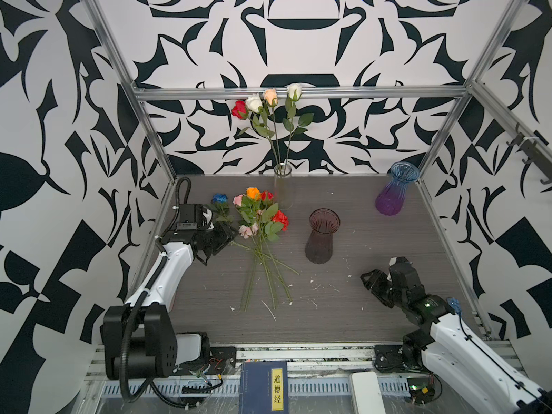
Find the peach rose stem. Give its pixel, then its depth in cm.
(270, 96), 88.8 cm
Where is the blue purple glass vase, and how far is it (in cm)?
(402, 173), 101.1 cm
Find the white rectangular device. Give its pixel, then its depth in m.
(366, 391), 0.664 m
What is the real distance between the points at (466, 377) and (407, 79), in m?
0.90
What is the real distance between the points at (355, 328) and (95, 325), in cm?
78.2
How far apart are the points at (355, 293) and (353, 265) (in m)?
0.10
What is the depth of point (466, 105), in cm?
98.0
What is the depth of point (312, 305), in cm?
86.1
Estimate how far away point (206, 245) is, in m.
0.73
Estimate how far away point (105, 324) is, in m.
0.41
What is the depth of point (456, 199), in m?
1.01
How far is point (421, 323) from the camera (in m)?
0.60
